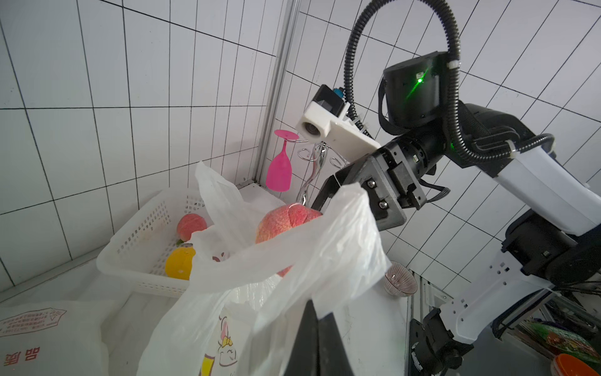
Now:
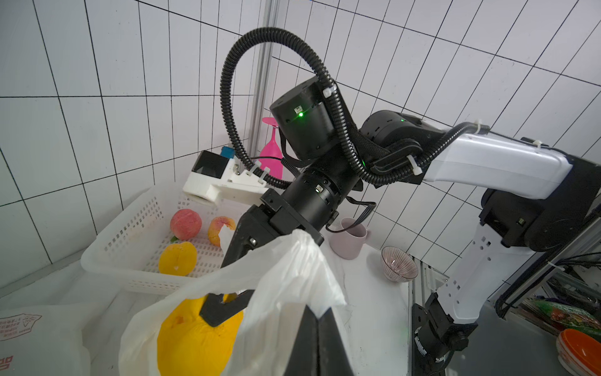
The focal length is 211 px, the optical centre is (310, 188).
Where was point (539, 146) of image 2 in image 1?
moved
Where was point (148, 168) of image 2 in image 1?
[165, 173]
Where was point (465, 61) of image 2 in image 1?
[471, 88]
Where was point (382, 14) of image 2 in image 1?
[394, 40]
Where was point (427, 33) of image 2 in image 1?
hidden
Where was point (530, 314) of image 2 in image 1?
[526, 336]
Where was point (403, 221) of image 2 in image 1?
[405, 236]
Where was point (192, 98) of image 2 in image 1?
[210, 109]
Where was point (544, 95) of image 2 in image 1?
[546, 126]
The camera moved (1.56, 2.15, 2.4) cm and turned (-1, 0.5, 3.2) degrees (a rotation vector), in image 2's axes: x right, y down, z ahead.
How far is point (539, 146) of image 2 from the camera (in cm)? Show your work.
In image 1: it moved, so can't triangulate
Estimated depth ~ 26.4 cm
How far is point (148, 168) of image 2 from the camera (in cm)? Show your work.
In image 1: (165, 173)
Lens distortion: small
With the camera's turn undone = (165, 173) rotated by (1, -0.5, -3.2) degrees = (161, 177)
Shift in x = 161 - 148 = 13 px
Pixels from centre = 161 - 310 = -149 px
Depth = (focal length * move right - pixels from centre * move ahead) / shift = (211 * 1.56 - (-149) * 2.4) / 13 = (329.16 - (-357.6)) / 13 = 686.76 / 13 = 52.8 cm
